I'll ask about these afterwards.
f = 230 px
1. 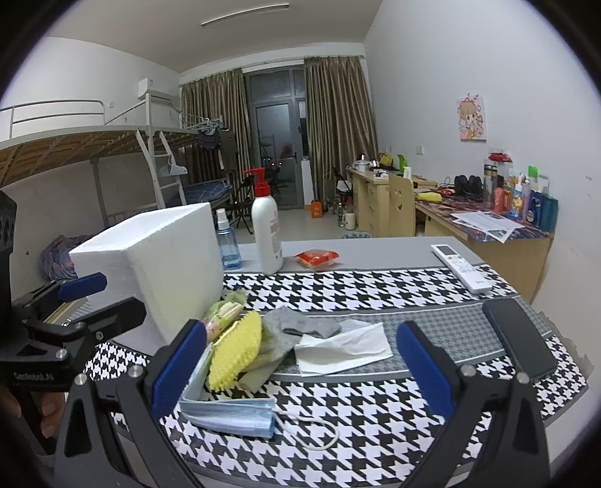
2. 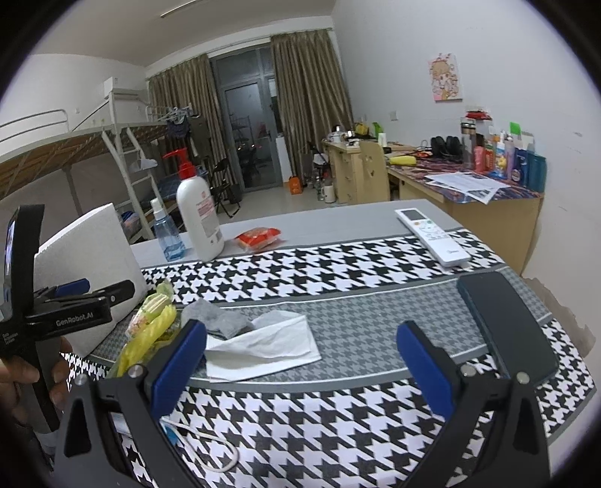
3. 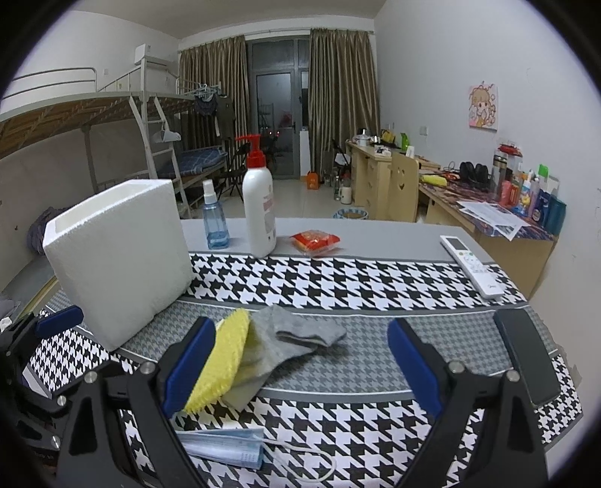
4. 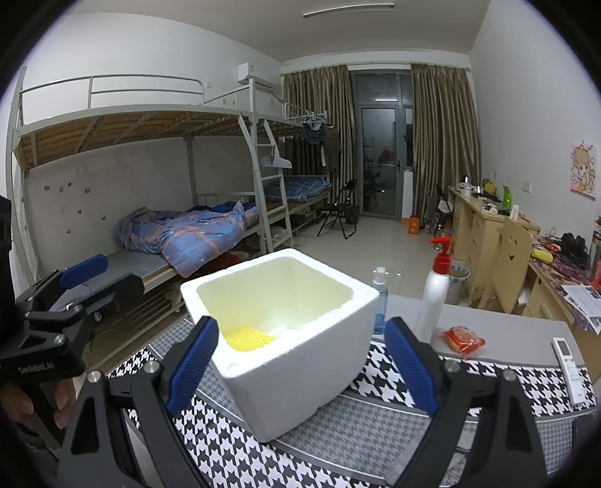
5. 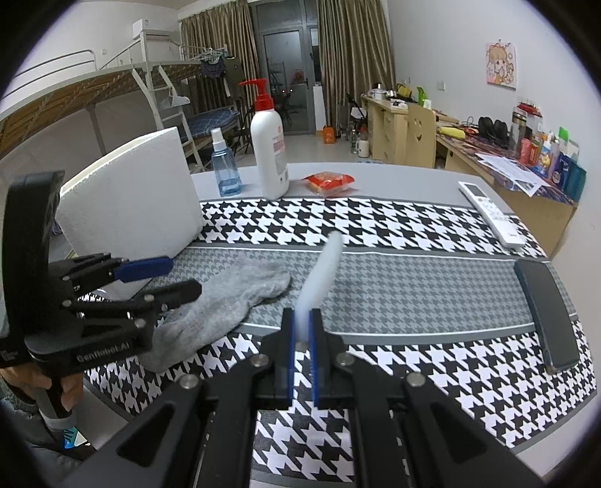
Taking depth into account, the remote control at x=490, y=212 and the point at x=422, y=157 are 82.5 centimetres apart.
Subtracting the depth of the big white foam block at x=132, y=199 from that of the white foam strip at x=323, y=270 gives -5.9 centimetres.
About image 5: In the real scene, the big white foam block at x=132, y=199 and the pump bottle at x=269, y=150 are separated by 20.4 centimetres, point to point.
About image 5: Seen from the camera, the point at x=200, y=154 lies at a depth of 267.0 centimetres.
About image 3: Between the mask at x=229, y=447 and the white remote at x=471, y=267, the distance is 41.6 centimetres.
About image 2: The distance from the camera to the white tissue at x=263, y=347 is 18.9 centimetres.
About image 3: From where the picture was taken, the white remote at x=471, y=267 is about 31.5 centimetres away.
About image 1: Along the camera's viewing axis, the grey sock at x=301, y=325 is 26.2 centimetres out.
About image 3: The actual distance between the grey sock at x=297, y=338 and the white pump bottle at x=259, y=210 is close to 20.7 centimetres.
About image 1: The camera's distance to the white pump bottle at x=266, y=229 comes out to 40.7 centimetres.
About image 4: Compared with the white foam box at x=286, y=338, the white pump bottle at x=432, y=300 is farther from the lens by 10.8 centimetres.
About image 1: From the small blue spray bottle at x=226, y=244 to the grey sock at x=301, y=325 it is 27.3 centimetres.
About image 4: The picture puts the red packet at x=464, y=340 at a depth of 31.2 centimetres.
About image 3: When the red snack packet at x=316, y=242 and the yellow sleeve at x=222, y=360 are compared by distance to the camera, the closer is the yellow sleeve.
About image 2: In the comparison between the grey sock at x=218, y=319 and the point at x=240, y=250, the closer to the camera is the grey sock at x=218, y=319.
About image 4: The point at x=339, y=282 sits 26.6 centimetres from the camera.
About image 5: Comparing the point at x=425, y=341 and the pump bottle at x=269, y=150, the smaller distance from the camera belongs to the point at x=425, y=341.
